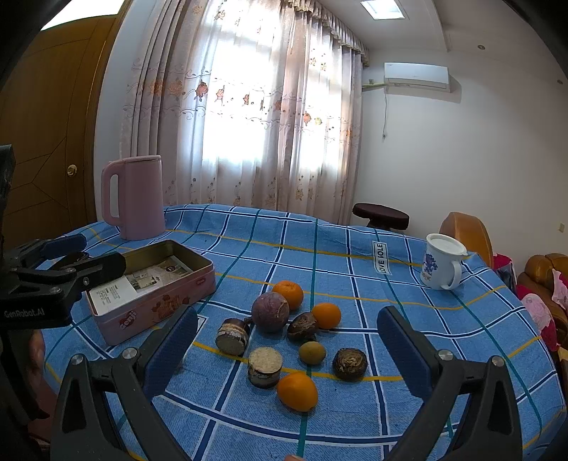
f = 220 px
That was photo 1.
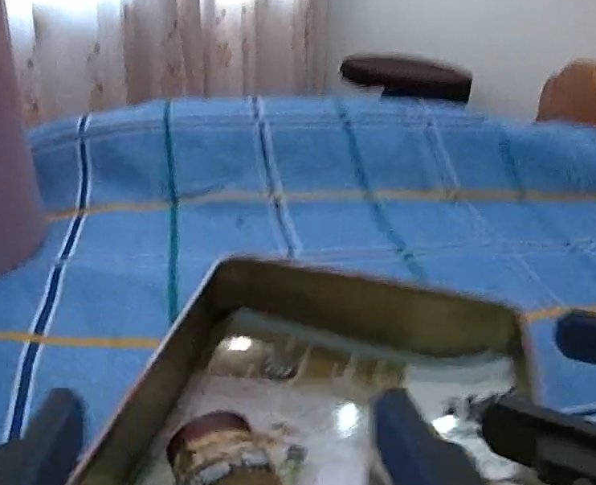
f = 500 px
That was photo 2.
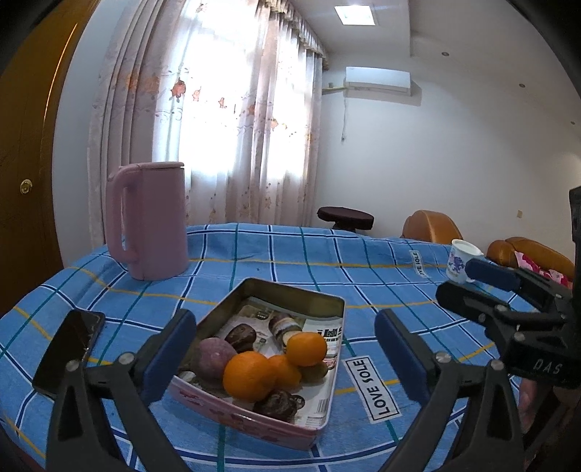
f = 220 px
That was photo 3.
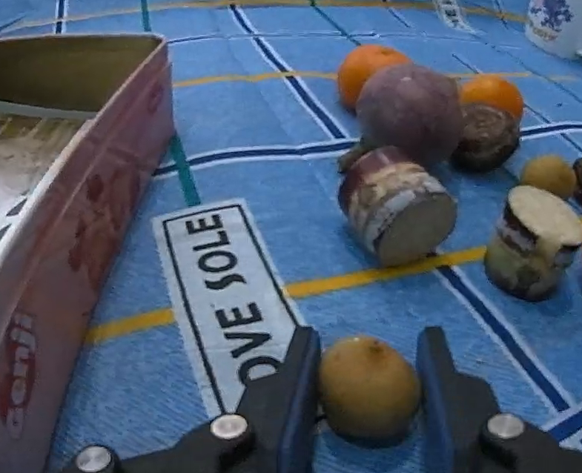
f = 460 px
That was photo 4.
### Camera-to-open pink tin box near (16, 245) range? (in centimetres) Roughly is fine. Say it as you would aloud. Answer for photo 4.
nine centimetres

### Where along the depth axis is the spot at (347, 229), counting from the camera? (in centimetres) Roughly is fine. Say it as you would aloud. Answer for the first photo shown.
fifty-one centimetres

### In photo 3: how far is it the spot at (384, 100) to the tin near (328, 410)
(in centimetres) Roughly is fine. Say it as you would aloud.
two hundred ninety-two centimetres

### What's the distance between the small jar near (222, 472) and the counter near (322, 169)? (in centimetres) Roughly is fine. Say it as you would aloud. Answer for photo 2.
twenty-nine centimetres

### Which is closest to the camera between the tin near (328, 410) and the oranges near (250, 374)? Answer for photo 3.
the tin

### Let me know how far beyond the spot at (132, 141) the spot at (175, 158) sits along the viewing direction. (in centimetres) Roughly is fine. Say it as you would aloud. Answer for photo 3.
twenty-two centimetres

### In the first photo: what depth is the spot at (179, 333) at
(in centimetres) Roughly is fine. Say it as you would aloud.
eight centimetres

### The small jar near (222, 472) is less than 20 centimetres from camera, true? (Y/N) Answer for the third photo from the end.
Y

